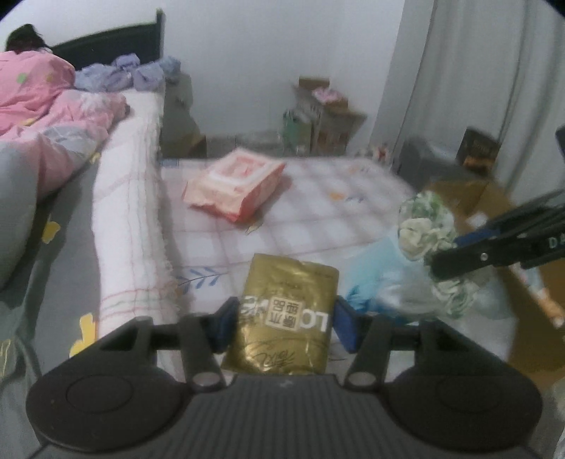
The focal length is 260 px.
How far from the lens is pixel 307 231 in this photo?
16.70 inches

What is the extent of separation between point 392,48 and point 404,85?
277 millimetres

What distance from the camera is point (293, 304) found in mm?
126

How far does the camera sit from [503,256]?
0.105 m

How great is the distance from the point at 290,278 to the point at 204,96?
1.814m

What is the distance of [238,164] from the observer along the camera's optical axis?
45.2 cm

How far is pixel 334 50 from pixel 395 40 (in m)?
0.571

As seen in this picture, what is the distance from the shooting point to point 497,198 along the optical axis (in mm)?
444

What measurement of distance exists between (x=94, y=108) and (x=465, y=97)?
177.1cm

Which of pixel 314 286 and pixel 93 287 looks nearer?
pixel 314 286

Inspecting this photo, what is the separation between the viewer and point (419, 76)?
132.6cm

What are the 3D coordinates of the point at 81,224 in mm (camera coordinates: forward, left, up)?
(294, 295, 25)

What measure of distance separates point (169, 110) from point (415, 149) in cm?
154.7

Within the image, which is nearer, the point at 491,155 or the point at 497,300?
the point at 497,300

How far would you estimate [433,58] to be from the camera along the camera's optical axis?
1.183m

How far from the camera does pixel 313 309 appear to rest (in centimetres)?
12.5

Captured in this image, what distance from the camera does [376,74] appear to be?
1.363 meters

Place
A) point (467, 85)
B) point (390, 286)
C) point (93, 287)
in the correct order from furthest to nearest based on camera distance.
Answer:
point (467, 85) > point (390, 286) > point (93, 287)

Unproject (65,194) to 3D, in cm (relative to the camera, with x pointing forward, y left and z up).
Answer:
(33.5, 38.6, 8.3)

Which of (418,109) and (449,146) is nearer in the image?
(449,146)

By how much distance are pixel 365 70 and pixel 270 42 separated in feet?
2.197

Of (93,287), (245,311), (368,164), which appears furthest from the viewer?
(368,164)

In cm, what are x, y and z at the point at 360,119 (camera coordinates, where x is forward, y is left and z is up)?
(160.7, -51.6, 83.2)
